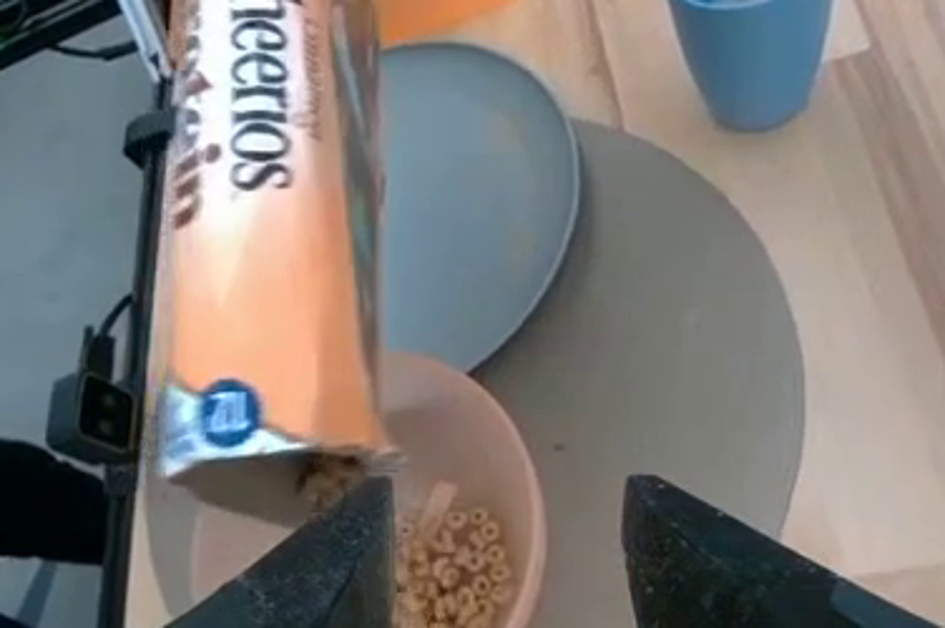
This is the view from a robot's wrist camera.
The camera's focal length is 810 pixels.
The distance separating the brown cereal from the fingertips is 289 millimetres.
